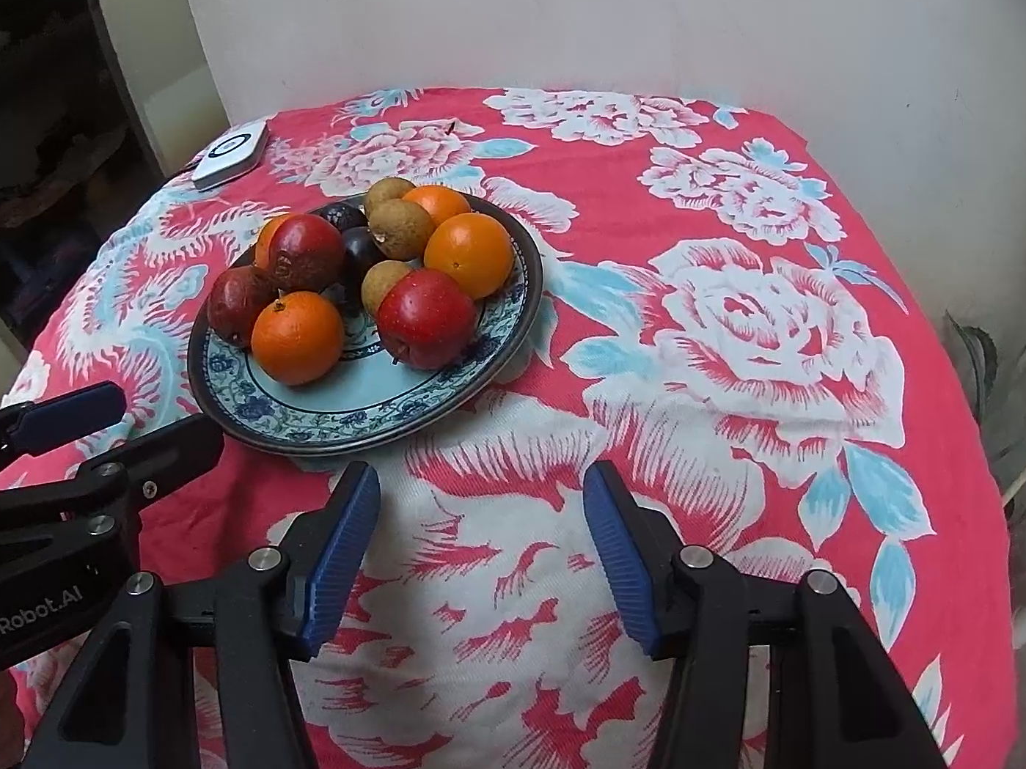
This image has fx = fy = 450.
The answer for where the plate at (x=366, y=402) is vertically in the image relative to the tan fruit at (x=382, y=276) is down.
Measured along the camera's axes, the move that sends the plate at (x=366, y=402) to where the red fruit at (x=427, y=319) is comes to 0.9 inches to the right, 1.0 inches up and 0.4 inches back.
